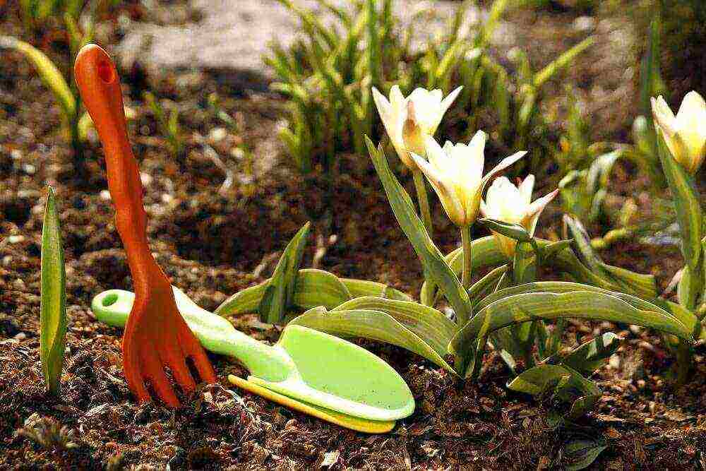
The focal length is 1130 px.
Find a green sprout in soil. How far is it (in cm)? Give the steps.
Location: (167, 124)
Edge pixels: (150, 92), (183, 155)
Apparent size = √((183 − 150)² + (155 − 92)²) = 71 px
Actual size ≈ 5.8 cm
Distance = focal length × actual size ÷ apparent size = 1130 × 5.8 ÷ 71 = 92.3 cm
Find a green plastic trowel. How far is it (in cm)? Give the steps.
Location: (295, 366)
Edge pixels: (97, 295), (414, 408)
Apparent size = √((414 − 97)² + (408 − 295)²) = 337 px
Actual size ≈ 18.4 cm
Distance = focal length × actual size ÷ apparent size = 1130 × 18.4 ÷ 337 = 61.7 cm
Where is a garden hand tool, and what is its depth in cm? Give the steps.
Location: (148, 279)
Edge pixels: (89, 44), (174, 406)
Apparent size = √((174 − 89)² + (406 − 44)²) = 372 px
Actual size ≈ 19.5 cm
Distance = focal length × actual size ÷ apparent size = 1130 × 19.5 ÷ 372 = 59.2 cm
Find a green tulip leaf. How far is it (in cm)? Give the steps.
Location: (52, 298)
Edge pixels: (51, 188), (54, 392)
Apparent size = √((54 − 51)² + (392 − 188)²) = 204 px
Actual size ≈ 10.4 cm
Distance = focal length × actual size ÷ apparent size = 1130 × 10.4 ÷ 204 = 57.6 cm
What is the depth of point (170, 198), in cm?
87.2
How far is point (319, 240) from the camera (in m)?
0.828
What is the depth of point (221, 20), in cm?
120.4
